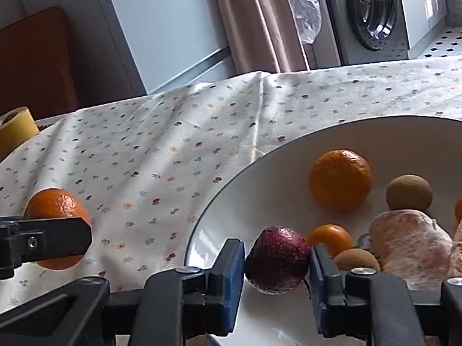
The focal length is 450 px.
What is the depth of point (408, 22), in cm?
215.3
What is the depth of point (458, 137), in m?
0.273
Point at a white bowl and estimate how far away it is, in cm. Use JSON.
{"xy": [274, 339], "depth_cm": 20.5}
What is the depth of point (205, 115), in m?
0.485
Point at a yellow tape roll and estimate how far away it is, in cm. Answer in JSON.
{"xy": [15, 128], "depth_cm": 55.7}
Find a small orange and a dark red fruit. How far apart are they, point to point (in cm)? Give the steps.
Small orange: at (342, 179), depth ~ 27.0 cm
Dark red fruit: at (278, 260), depth ~ 12.8 cm
Gap in the image plane ~ 4.0 cm
Depth gap = 27.0 - 12.8 = 14.2 cm
Straight-line distance = sqrt(gap in the image plane**2 + depth gap**2) = sqrt(4.0**2 + 14.2**2) = 14.8 cm
